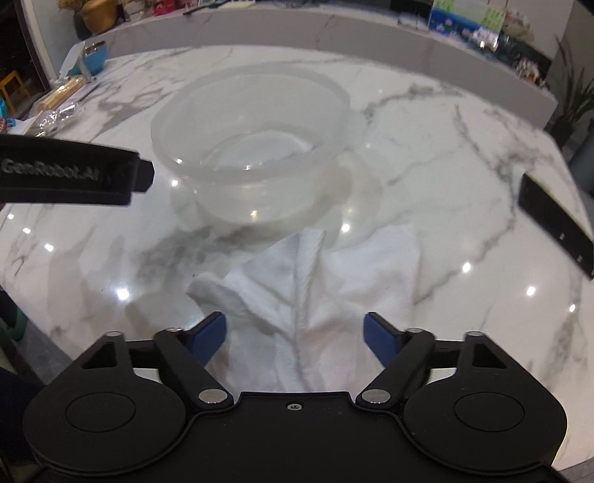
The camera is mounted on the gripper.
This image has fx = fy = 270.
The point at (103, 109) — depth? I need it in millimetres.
The depth is 345 millimetres.
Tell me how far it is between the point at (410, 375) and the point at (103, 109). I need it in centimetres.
Estimated: 53.2 centimetres.
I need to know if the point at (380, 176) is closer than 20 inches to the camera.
yep
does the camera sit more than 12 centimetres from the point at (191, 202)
yep
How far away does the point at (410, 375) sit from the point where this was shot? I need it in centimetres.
It's roughly 6.4 centimetres from the lens.
